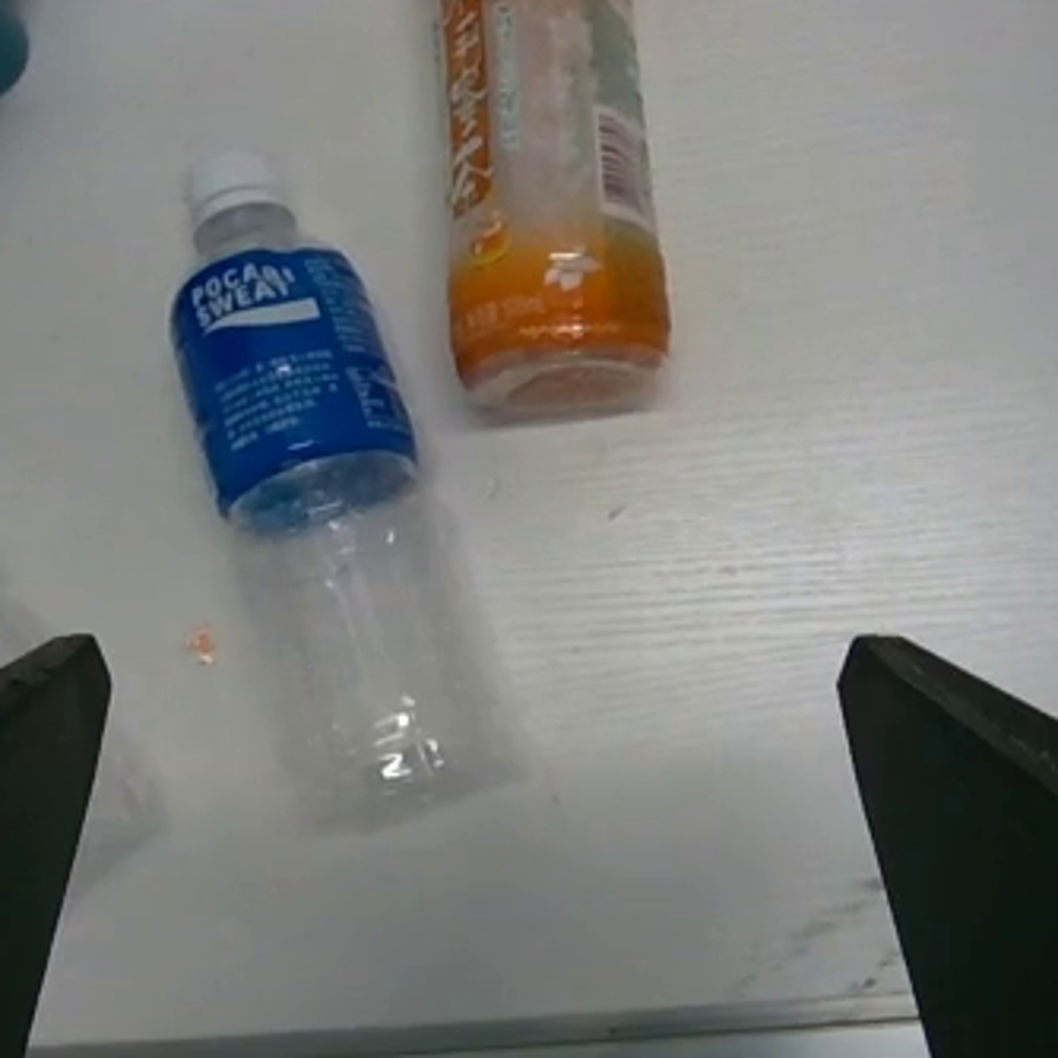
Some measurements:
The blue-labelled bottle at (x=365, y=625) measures 5.7 cm across.
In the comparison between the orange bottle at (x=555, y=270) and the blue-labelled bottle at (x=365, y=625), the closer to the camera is the orange bottle.
